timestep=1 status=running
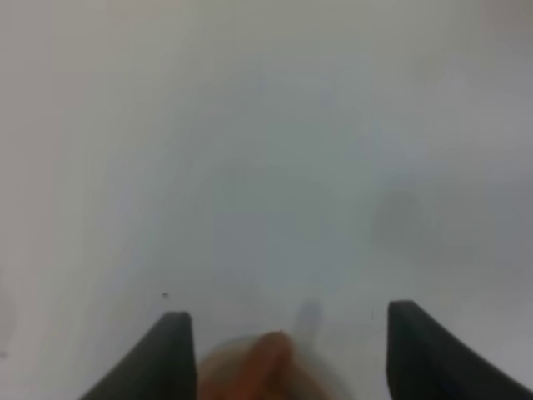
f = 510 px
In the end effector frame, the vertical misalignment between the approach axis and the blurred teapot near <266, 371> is 5 in down.
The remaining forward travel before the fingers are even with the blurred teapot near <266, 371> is 5 in.
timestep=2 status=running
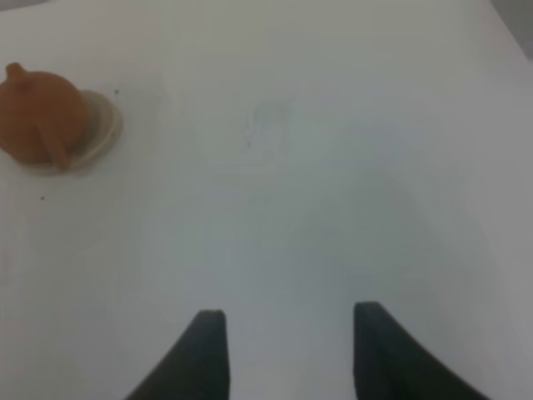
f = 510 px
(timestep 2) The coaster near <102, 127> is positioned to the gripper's left.
